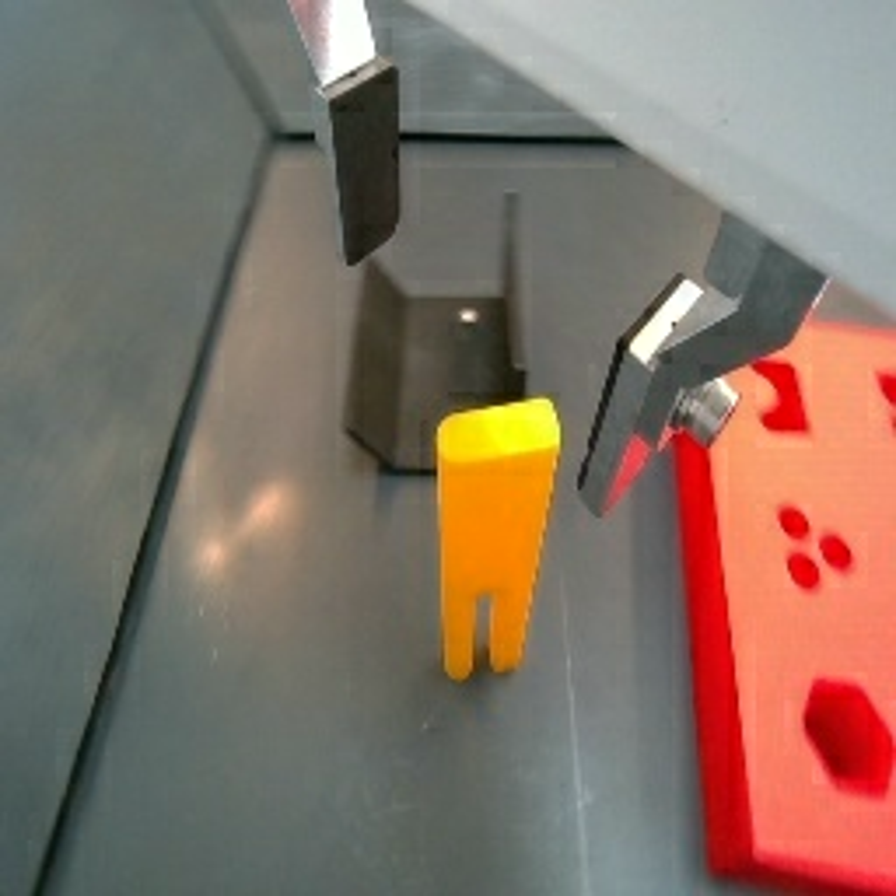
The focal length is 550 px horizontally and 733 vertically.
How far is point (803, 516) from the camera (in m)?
0.275
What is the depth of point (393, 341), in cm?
38.6
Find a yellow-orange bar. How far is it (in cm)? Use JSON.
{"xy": [495, 463], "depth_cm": 17.5}
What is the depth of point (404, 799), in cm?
26.7
